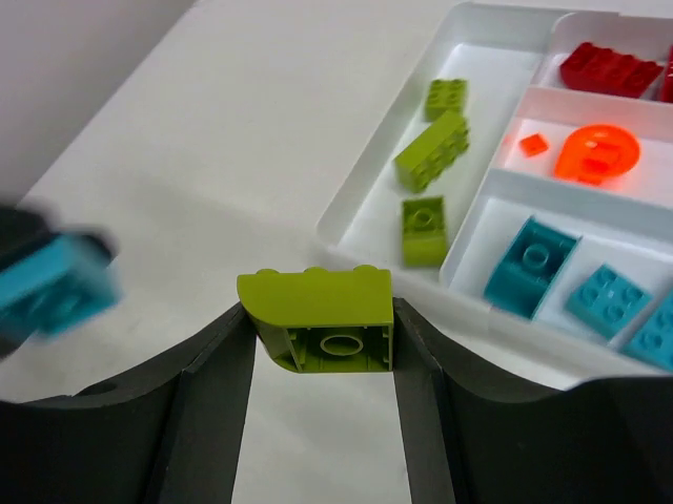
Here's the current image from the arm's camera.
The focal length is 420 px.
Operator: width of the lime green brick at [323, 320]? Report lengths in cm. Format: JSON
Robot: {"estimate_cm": 4.1}
